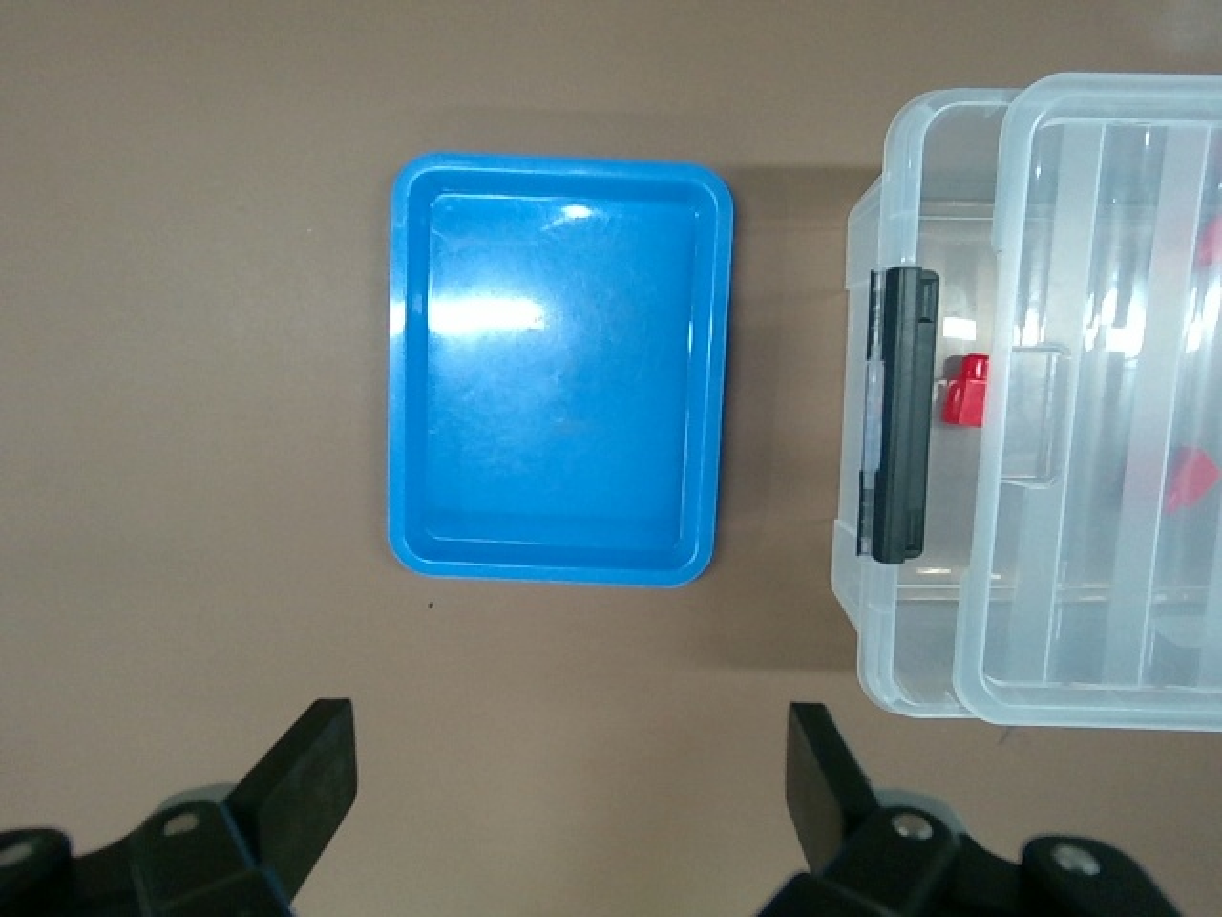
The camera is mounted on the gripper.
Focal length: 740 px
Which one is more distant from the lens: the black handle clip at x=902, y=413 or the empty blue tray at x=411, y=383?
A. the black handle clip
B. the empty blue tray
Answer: B.
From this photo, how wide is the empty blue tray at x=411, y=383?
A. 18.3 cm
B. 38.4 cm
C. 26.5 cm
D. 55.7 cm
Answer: C.
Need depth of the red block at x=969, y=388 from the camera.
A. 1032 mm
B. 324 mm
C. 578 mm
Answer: C.
